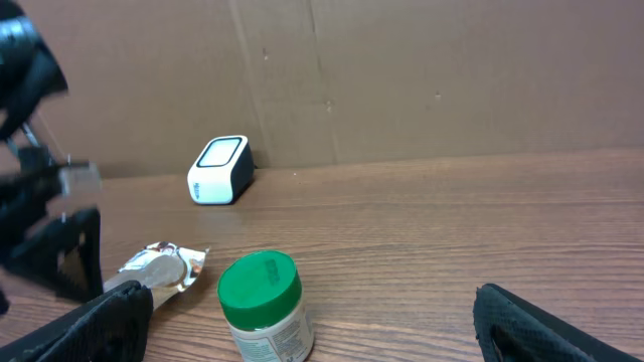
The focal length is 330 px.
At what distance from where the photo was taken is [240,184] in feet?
1.976

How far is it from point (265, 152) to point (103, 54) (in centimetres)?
40.2

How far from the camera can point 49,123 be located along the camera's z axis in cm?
81.6

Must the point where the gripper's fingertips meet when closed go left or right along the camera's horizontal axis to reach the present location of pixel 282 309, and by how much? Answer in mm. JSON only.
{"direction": "left", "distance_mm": 28}

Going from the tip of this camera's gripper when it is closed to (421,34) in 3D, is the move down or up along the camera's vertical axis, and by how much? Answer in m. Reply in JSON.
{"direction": "up", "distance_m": 0.268}

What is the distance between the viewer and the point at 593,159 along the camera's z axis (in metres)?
0.502

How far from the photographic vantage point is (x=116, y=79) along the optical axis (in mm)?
708

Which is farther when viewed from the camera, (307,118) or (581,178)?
(307,118)

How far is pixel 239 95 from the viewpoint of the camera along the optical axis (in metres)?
0.649

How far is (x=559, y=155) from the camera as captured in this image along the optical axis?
1.739 feet

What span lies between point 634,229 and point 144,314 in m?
0.474

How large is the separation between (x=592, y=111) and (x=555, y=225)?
257 millimetres

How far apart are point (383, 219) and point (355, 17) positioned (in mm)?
333

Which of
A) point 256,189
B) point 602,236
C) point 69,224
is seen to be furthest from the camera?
point 256,189

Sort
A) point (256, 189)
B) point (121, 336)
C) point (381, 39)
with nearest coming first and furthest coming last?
point (121, 336)
point (381, 39)
point (256, 189)

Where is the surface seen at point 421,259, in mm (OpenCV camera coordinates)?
(116, 92, 371)

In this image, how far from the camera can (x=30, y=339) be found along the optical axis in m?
0.062

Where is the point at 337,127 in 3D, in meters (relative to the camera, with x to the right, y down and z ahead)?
(0.035, -0.101, 0.629)

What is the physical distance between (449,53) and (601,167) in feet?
0.924

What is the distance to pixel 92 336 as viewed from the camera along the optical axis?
68mm

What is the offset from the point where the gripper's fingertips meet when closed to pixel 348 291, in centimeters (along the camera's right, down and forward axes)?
(3.2, 8.4, 25.3)

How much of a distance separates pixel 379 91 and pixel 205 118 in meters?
0.369

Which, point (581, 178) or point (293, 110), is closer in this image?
point (581, 178)

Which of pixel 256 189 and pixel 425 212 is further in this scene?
pixel 256 189

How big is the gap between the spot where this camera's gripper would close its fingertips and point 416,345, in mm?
227

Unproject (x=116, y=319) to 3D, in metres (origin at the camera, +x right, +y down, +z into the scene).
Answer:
(-0.047, 0.033, 0.076)

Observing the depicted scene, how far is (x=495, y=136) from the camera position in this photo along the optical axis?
56.4cm
